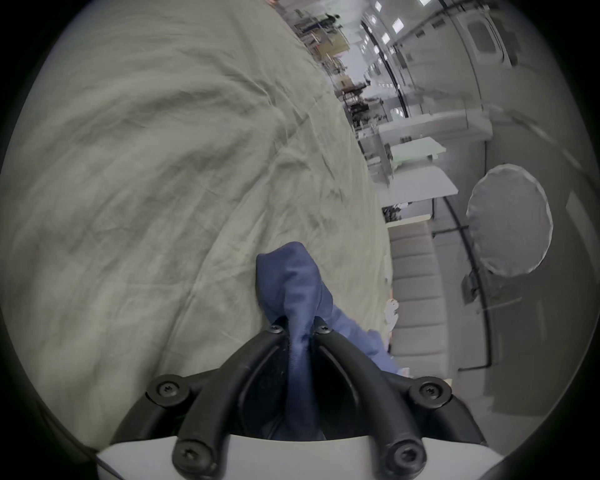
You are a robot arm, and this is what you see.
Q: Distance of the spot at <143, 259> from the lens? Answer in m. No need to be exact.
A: roughly 0.06 meters
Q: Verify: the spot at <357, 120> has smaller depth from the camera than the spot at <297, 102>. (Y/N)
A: N
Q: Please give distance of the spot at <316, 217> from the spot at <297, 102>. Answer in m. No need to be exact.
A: roughly 0.20 meters
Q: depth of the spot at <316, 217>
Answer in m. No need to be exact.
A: roughly 0.22 meters
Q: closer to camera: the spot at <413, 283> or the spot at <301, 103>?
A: the spot at <301, 103>
